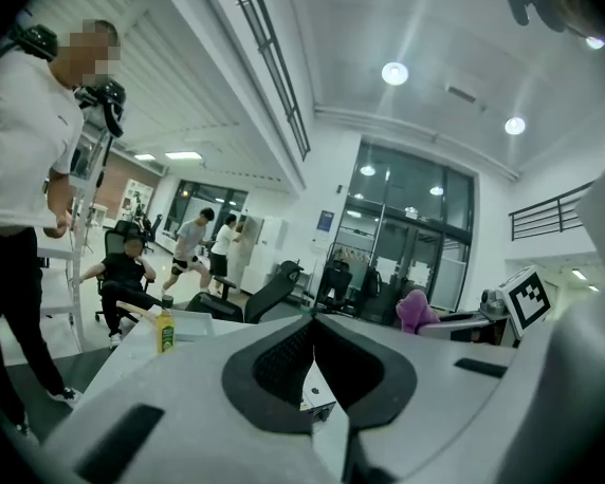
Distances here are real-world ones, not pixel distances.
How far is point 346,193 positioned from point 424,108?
9.038ft

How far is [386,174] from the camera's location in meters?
3.66

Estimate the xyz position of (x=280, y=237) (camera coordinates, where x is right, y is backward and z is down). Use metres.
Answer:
(-0.472, -3.464, -0.102)

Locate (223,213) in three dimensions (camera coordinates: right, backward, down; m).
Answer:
(-2.318, -4.407, -0.812)

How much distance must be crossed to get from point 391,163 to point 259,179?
355.3 centimetres

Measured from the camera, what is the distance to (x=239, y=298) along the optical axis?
2.93 meters

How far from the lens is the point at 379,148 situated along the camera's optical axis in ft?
12.34

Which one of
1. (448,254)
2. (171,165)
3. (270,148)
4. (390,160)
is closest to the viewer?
(270,148)

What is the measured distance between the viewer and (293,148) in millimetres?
2396

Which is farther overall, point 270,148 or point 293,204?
point 293,204

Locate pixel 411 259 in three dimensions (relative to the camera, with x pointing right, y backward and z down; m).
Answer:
(2.559, -3.291, 0.427)

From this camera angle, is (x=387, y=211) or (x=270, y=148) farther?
(x=387, y=211)

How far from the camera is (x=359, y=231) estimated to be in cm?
353.2

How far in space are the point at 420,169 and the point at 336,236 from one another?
3.05 meters

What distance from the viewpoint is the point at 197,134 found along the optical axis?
215.7 cm

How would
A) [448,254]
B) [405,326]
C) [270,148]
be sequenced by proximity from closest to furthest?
1. [405,326]
2. [270,148]
3. [448,254]

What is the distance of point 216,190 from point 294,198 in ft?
8.97

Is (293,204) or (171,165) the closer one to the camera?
(293,204)

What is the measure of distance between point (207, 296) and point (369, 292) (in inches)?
113.00

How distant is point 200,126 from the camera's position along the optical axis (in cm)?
209.3

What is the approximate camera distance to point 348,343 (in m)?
0.07

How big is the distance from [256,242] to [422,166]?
4.77 metres

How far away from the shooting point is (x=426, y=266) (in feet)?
10.52
